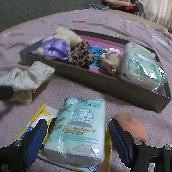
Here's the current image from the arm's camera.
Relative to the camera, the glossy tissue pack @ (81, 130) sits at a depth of 9.5 cm.
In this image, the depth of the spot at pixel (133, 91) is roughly 14.8 cm.
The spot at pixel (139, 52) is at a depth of 14.6 cm.
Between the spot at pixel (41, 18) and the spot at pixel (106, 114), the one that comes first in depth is the spot at pixel (106, 114).
